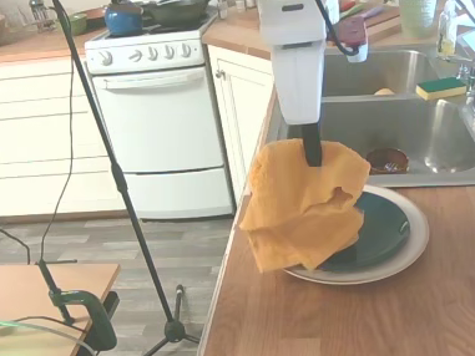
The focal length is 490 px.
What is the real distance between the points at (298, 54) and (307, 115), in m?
0.060
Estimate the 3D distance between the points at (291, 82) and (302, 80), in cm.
1.1
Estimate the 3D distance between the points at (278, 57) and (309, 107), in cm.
5.7
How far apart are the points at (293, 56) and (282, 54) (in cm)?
1.2
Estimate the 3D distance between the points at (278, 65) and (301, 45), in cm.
2.9
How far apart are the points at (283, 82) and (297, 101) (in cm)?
2.3
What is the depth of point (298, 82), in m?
0.475
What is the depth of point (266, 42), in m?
0.472
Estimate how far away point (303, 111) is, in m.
0.487
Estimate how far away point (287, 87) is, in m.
0.479
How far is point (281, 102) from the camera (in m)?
0.487
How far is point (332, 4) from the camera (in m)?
0.495
